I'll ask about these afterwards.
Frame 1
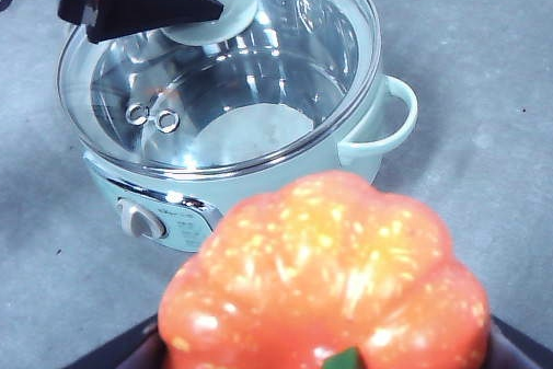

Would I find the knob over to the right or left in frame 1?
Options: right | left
left

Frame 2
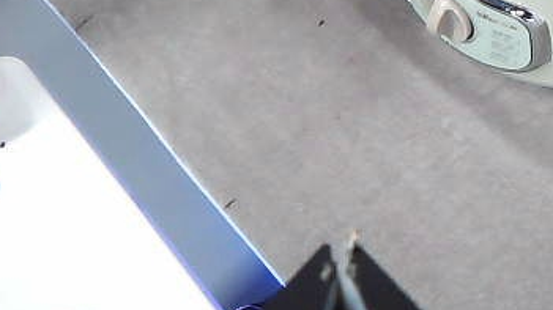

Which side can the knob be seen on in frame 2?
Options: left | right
right

